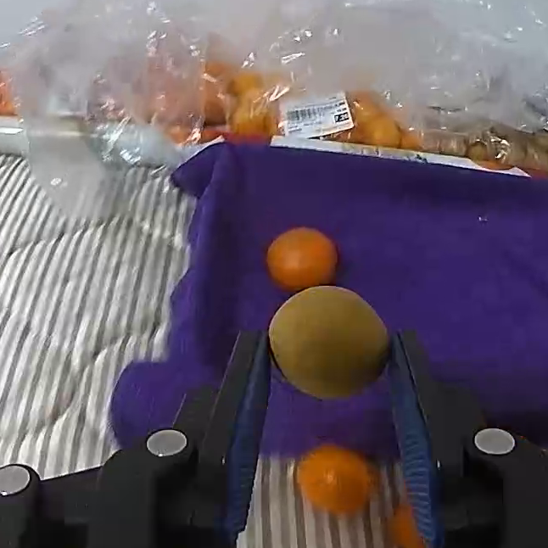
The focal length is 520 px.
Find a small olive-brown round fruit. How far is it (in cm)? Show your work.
Position in the image: (328, 343)
Edge pixels: (296, 294), (361, 389)
Apparent span = sqrt((361 - 296)**2 + (389 - 294)**2) = 115 px
Real span ~ 2.6 cm
Distance = focal length * real span / apparent span = 520 * 2.6 / 115 = 11.8 cm
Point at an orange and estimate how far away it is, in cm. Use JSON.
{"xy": [333, 477], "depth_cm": 20.9}
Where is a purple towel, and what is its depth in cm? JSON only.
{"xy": [470, 259], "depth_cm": 36.5}
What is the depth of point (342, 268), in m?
0.337
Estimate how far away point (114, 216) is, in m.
0.347
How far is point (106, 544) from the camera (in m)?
0.052
